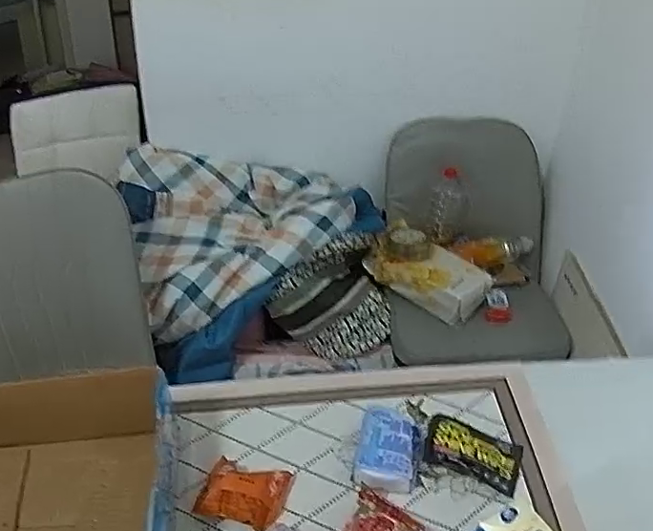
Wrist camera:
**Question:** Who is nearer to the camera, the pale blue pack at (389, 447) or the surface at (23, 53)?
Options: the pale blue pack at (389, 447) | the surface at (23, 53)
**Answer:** the pale blue pack at (389, 447)

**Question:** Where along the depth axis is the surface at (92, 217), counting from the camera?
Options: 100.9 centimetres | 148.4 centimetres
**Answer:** 100.9 centimetres

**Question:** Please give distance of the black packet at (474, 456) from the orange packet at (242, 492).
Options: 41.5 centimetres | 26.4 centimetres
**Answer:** 26.4 centimetres

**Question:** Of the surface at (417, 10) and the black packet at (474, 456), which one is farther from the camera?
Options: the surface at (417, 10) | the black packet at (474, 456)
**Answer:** the surface at (417, 10)

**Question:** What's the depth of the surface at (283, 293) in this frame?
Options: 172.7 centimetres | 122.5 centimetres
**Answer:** 122.5 centimetres

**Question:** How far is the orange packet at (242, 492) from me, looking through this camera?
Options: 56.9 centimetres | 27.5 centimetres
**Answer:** 56.9 centimetres

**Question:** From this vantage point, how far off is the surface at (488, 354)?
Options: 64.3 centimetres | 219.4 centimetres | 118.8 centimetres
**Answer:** 118.8 centimetres

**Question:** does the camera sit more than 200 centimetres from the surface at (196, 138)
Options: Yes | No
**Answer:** No

